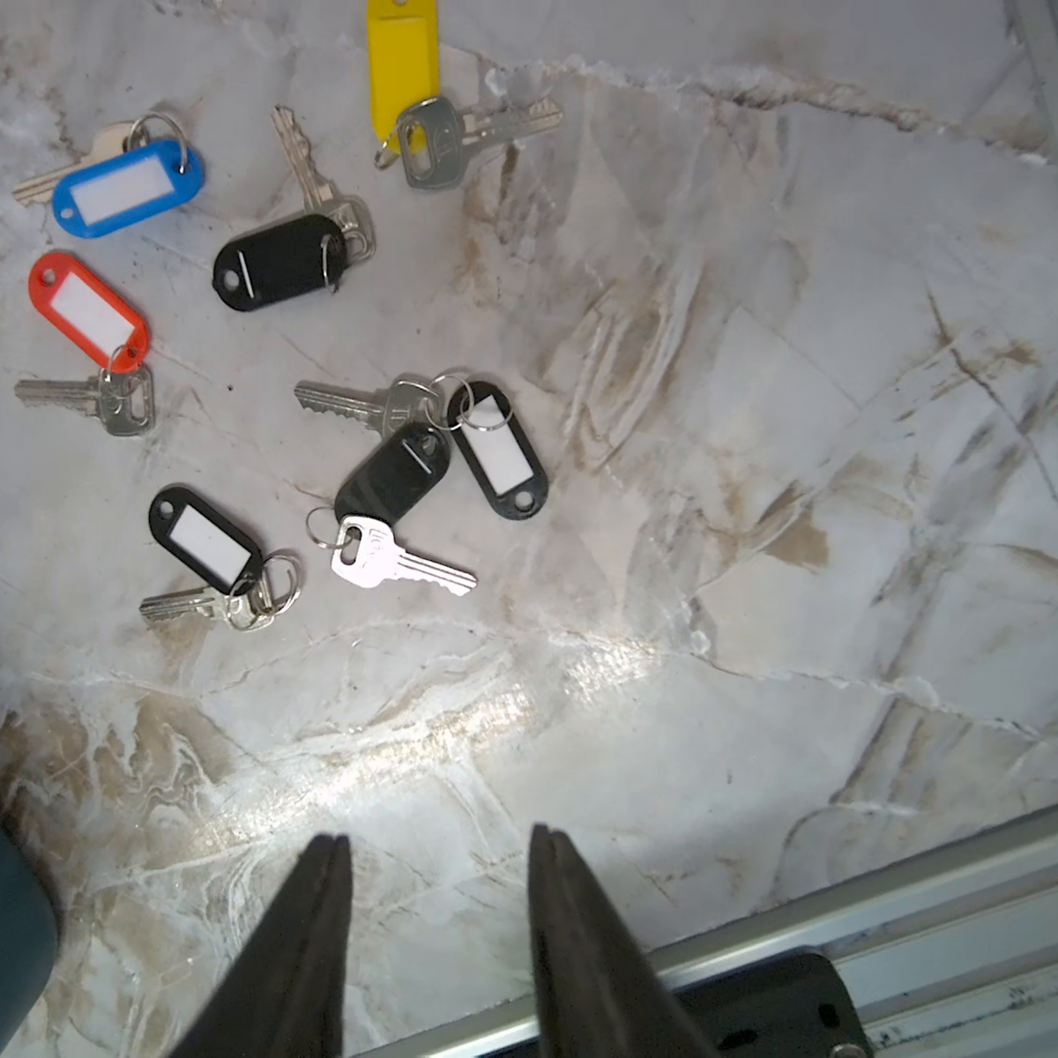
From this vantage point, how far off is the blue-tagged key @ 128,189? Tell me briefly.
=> The blue-tagged key @ 128,189 sits 19.4 cm from the camera.
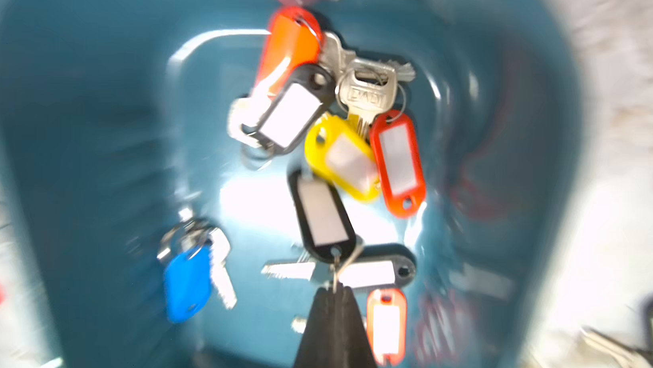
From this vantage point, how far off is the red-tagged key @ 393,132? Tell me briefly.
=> The red-tagged key @ 393,132 sits 12.1 cm from the camera.
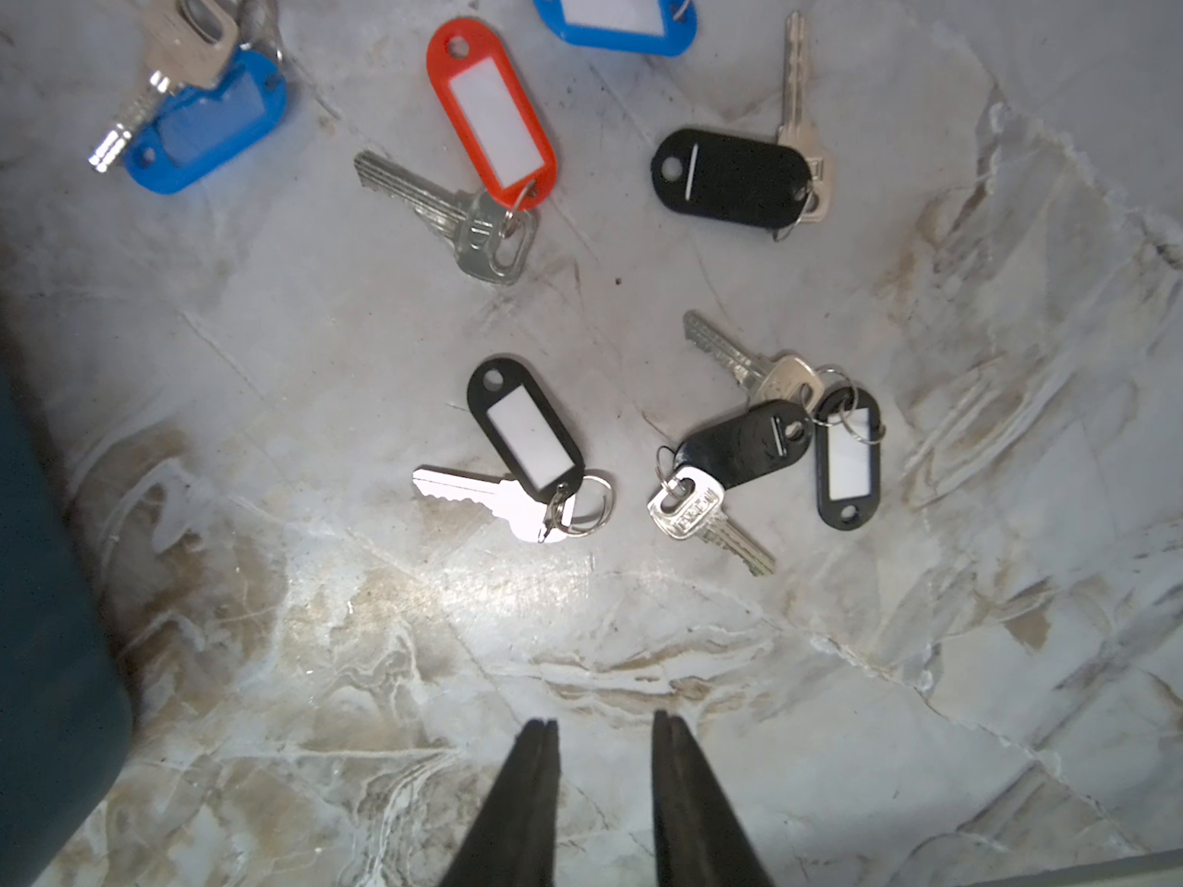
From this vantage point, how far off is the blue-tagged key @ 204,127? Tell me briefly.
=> The blue-tagged key @ 204,127 sits 13.7 cm from the camera.
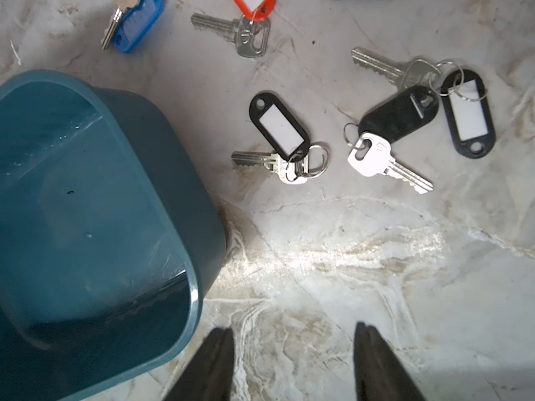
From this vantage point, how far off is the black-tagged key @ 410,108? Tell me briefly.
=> The black-tagged key @ 410,108 sits 19.2 cm from the camera.
